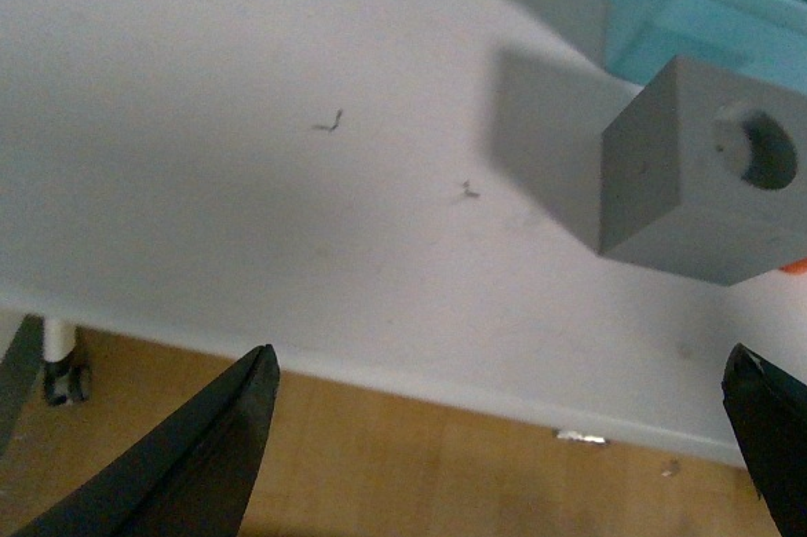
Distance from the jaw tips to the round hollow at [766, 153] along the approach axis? Roughly 7.8 in.
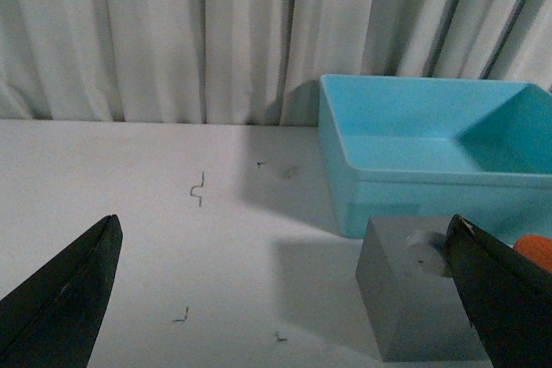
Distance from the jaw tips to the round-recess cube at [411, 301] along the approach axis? Roughly 4.3 in.
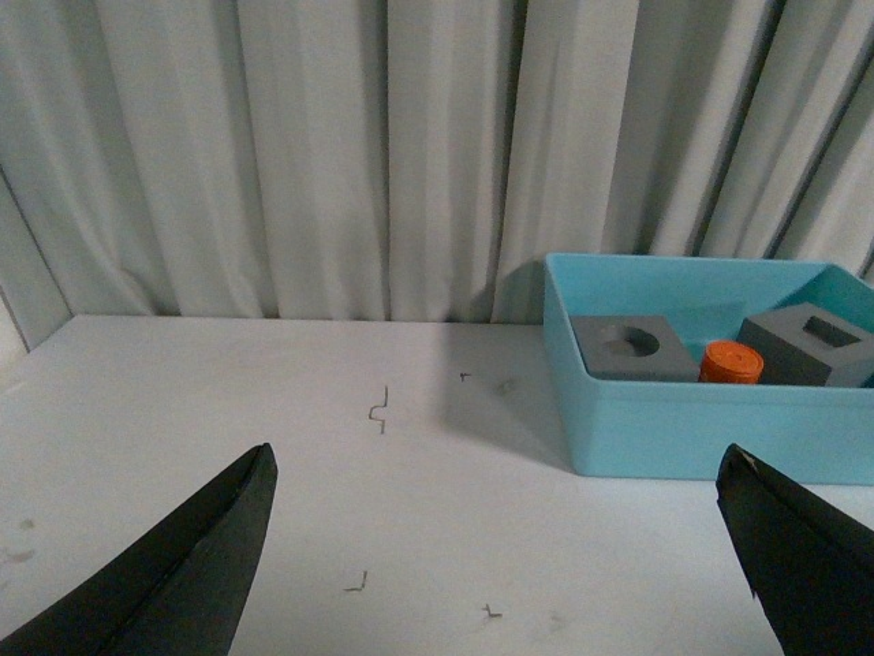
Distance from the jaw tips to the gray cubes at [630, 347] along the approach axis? Roughly 13.4 in.
